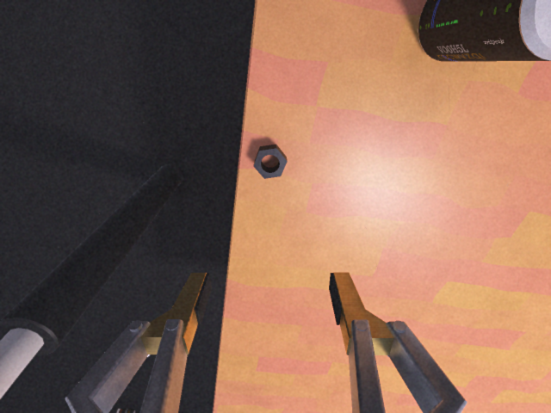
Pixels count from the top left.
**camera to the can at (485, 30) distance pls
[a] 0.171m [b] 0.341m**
[a]

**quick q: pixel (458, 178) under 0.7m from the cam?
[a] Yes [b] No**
[a]

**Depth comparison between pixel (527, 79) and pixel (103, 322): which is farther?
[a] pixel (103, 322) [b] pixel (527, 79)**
[a]

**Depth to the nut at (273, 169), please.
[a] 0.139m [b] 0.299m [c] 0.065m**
[b]

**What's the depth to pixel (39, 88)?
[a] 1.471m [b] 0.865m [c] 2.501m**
[b]

